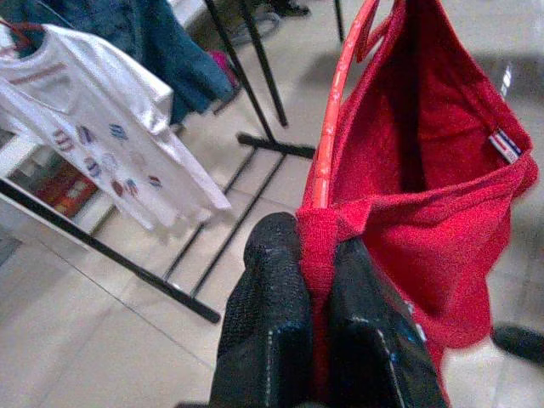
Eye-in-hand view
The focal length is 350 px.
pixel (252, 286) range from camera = 0.07 m
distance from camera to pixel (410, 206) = 0.11 m
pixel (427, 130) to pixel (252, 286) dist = 0.15 m
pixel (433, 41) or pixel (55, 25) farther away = pixel (55, 25)
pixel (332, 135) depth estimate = 0.08 m
